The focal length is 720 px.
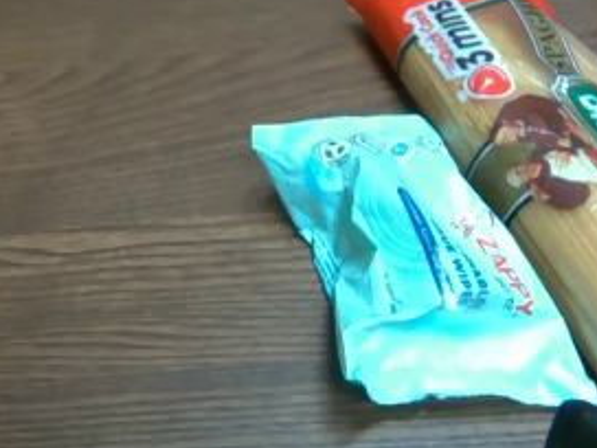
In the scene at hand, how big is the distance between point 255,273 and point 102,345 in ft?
0.22

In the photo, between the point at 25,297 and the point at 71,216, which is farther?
the point at 71,216

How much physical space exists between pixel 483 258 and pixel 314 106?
0.437 ft

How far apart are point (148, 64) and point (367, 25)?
4.90 inches

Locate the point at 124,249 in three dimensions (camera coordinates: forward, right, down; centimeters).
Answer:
(29.3, -7.3, 1.1)

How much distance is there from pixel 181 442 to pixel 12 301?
0.09m

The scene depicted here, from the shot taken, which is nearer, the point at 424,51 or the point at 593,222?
the point at 593,222

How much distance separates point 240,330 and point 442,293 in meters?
0.07

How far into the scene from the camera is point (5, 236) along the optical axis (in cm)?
29.4

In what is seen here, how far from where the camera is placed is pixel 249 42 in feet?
1.30

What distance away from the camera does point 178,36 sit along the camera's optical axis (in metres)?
0.40

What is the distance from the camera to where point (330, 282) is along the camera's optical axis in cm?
28.7

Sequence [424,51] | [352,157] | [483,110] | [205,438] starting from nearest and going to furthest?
[205,438] < [352,157] < [483,110] < [424,51]

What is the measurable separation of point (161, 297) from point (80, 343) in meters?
0.04

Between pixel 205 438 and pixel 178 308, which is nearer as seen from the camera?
pixel 205 438

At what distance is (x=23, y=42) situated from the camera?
39.2 cm

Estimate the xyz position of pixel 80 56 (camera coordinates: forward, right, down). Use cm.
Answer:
(38.4, -12.3, -9.5)

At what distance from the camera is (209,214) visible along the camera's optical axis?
309 millimetres

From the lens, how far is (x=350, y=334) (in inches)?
9.62

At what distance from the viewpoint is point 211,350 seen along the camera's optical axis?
0.26 meters

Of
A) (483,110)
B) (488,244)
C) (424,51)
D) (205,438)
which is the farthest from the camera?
(424,51)

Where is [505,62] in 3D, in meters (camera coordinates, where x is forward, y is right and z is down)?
(0.324, 0.086, -0.069)

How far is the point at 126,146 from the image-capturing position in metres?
0.34
